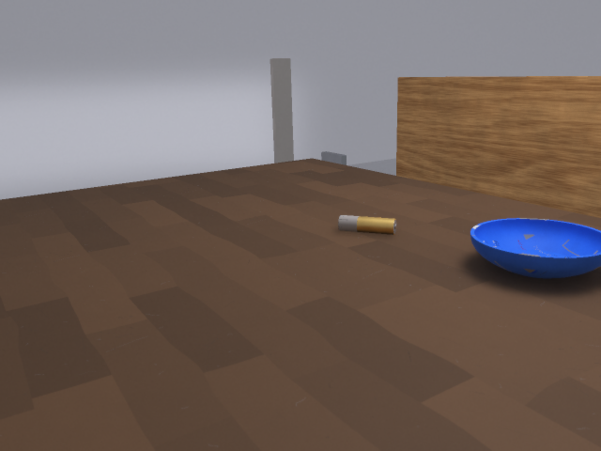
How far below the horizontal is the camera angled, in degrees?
approx. 16°

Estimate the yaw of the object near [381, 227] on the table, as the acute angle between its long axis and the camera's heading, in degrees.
approx. 69°

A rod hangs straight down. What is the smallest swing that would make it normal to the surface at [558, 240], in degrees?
approx. 43°

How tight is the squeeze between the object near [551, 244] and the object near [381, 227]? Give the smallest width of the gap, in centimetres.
approx. 10.1 cm

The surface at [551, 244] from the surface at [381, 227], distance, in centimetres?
approx. 17.5 cm

